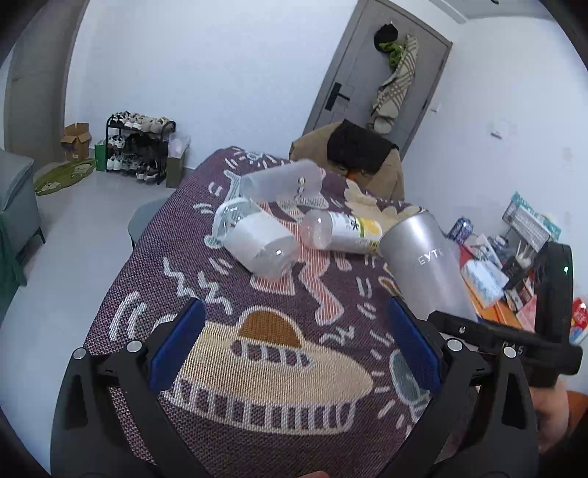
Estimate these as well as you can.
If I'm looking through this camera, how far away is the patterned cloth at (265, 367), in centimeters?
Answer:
19 cm
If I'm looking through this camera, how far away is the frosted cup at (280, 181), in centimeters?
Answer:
41 cm
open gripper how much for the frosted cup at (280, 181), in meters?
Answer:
0.07 m
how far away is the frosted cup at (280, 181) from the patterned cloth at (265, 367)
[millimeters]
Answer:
318 mm
